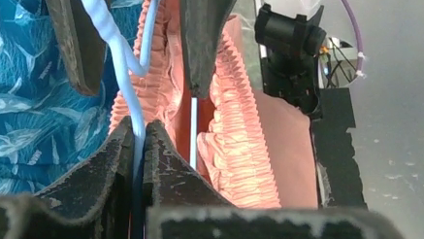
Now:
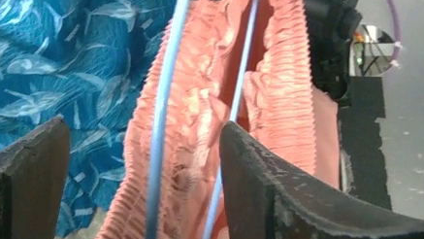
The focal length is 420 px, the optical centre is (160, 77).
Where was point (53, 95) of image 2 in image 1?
[30, 132]
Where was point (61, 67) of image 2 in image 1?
[36, 104]
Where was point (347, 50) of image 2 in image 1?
[315, 64]
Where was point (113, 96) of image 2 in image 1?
[90, 127]
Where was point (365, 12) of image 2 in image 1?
[328, 26]
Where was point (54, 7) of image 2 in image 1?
[26, 47]
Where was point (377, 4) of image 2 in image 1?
[338, 15]
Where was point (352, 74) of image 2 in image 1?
[321, 86]
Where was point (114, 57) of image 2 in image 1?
hidden
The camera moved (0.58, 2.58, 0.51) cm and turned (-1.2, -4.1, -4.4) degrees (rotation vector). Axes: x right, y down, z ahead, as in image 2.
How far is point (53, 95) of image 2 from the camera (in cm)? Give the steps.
Match in image 1: (30, 132)
Lens distortion: small
With the camera's turn undone = (30, 132) rotated by (1.2, 4.1, 4.4) degrees = (59, 113)
Shift in y = 113 - 95 = 18 px
Pixels from centre = 113 - 77 = 36 px
Depth = (focal length * move down - pixels from centre * move ahead) / shift = (420 * 2.58 - 36 * 0.51) / 18 = (1083.6 - 18.36) / 18 = 1065.24 / 18 = 59.2 cm
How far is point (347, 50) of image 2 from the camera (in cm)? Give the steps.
Match in image 1: (315, 64)
Lens distortion: small
With the camera's turn undone = (315, 64) rotated by (1.2, 4.1, 4.4) degrees = (351, 68)
Shift in y = 68 - 50 = 18 px
Pixels from centre = 68 - 77 = -9 px
Depth = (focal length * move down - pixels from centre * move ahead) / shift = (420 * 2.58 - (-9) * 0.51) / 18 = (1083.6 - (-4.59)) / 18 = 1088.19 / 18 = 60.5 cm
